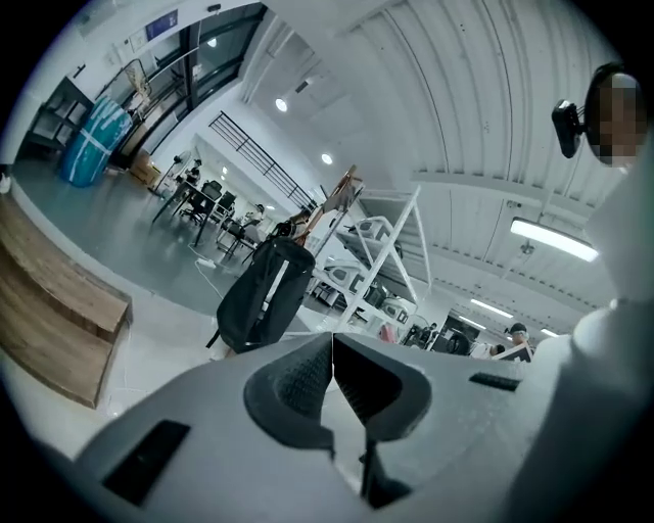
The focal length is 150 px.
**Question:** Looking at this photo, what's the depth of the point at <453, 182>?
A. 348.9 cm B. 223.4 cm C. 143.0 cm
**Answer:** C

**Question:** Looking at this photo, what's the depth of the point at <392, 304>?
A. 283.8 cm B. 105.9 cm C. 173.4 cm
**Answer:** C

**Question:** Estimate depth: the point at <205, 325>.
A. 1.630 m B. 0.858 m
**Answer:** B

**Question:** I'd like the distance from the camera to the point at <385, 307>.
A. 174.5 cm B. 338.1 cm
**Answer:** A

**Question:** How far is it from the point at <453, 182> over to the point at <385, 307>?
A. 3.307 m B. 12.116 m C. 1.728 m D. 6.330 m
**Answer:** C

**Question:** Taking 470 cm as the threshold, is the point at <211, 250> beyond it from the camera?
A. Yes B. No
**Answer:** B

